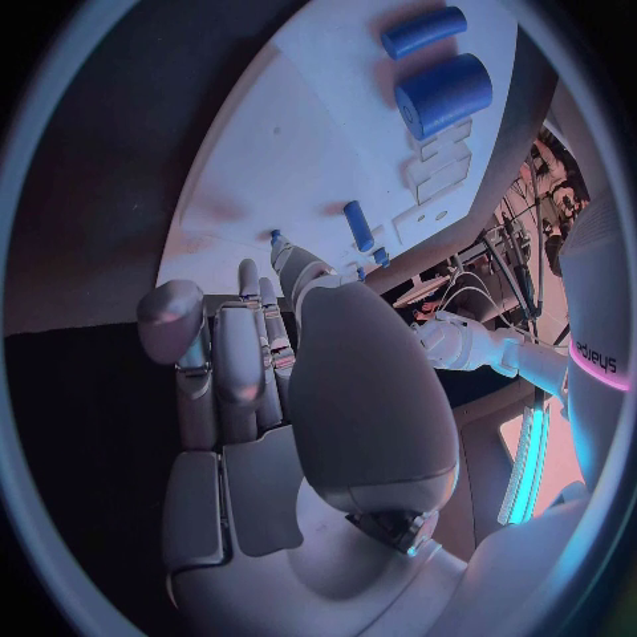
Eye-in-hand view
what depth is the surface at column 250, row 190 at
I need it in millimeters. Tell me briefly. The surface at column 250, row 190 sits about 113 mm away.
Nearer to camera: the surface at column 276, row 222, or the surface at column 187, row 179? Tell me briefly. Pretty sure it's the surface at column 187, row 179.
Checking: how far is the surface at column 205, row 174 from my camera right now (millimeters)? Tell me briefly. Looks like 84 mm.
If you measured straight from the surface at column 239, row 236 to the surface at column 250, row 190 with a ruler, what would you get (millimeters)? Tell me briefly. ~50 mm
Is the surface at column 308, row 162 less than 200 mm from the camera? Yes
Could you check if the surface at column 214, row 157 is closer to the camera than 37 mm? No
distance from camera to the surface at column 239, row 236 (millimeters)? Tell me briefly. Estimated at 155 mm.
